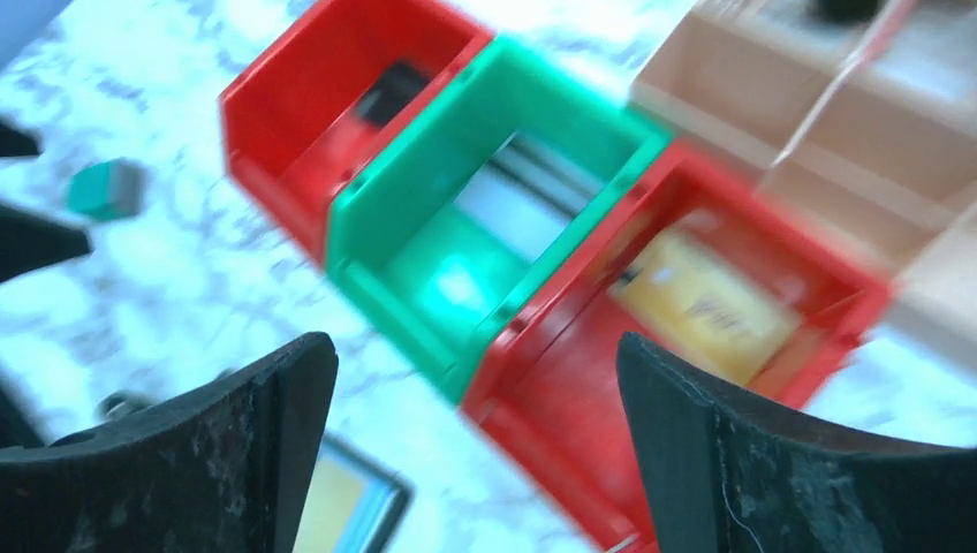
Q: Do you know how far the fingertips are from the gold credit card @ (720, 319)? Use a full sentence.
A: The gold credit card @ (720, 319) lies roughly 194 millimeters from the fingertips.
